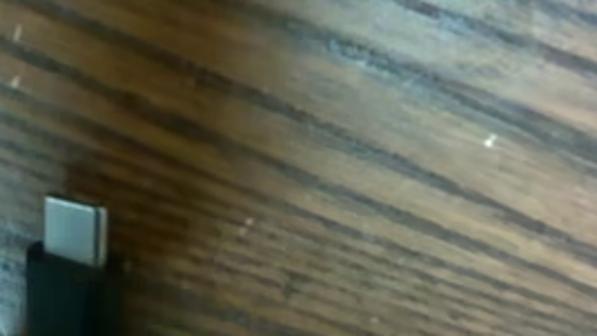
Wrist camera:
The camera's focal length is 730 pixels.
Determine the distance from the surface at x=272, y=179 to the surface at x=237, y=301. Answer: Just about 17 mm.
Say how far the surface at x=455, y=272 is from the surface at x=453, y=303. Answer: Best guess: 4 mm.
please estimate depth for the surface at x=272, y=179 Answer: 88 mm or so.
